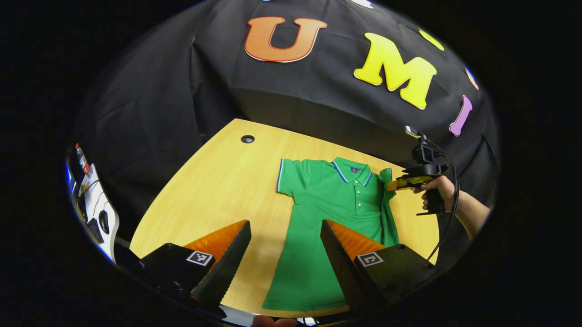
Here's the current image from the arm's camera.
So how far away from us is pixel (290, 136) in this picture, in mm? Approximately 582 mm.
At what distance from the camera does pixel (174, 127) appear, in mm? It's about 461 mm away.
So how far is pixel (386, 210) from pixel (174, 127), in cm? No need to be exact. Straight line: 87 cm.
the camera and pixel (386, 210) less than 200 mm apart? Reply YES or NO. NO
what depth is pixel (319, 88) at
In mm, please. It's 433 mm away.
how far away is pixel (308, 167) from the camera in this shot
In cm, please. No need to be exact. I'd say 45 cm.
